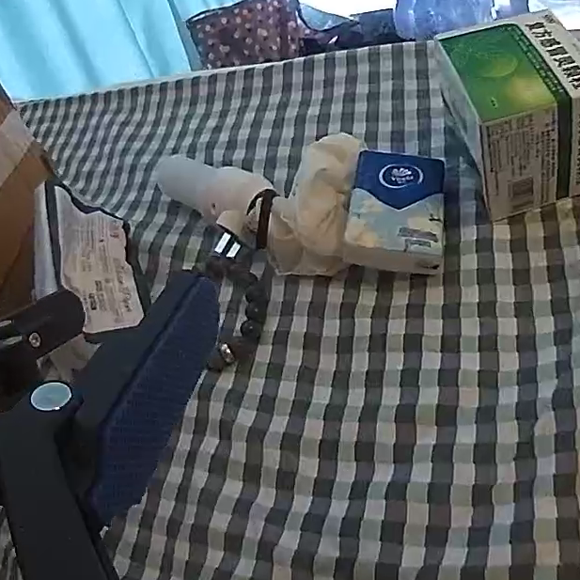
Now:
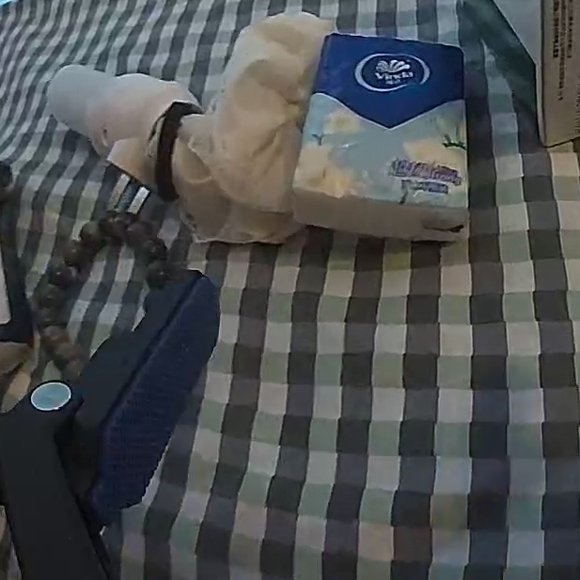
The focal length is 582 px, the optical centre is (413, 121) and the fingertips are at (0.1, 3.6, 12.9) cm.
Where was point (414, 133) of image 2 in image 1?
[413, 213]
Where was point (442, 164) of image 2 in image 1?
[428, 230]
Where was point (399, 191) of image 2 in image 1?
[403, 245]
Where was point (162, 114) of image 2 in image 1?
[255, 196]
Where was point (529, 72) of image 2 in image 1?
[481, 178]
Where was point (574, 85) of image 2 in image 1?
[505, 186]
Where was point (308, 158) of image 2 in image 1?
[352, 226]
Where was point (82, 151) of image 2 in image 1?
[184, 216]
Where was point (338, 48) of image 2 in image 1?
[368, 160]
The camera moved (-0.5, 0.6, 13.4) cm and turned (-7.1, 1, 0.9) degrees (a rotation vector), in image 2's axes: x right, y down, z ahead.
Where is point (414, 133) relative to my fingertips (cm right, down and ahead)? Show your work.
In image 1: (413, 213)
Lens distortion: too large to triangulate
Depth ≈ 17.6 cm
Right of the camera = (x - centre x) · depth / focal length = (414 - 413) · 17.6 / 582 = 0.0 cm
Down from the camera = (y - centre y) · depth / focal length = (133 - 121) · 17.6 / 582 = 0.4 cm
Offset = (right, down, depth) - fingertips = (0.0, 0.4, 17.6) - (0.1, 3.6, 12.9) = (-0.1, -3.2, 4.7) cm
Between the fingers? no
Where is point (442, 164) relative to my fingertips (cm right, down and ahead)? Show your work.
In image 1: (428, 230)
Lens distortion: small
With the camera's turn undone = (428, 230) rotated by (7.1, -1, -0.9) degrees = (419, 156)
Parallax in x = 419 - 442 = -23 px
Pixels from centre = 419 - 413 = 6 px
Depth = (focal length · move right - pixels from centre · move ahead) / parallax = (582 · (-0.5) - 6 · 13.4) / (-23) = (-291 - 80.4) / (-23) = -371.4 / (-23) = 16.1 cm
Right of the camera = (x - centre x) · depth / focal length = (442 - 413) · 16.1 / 582 = 0.8 cm
Down from the camera = (y - centre y) · depth / focal length = (164 - 121) · 16.1 / 582 = 1.2 cm
Offset = (right, down, depth) - fingertips = (0.8, 1.2, 16.1) - (0.1, 3.6, 12.9) = (0.7, -2.4, 3.2) cm
Between the fingers? no
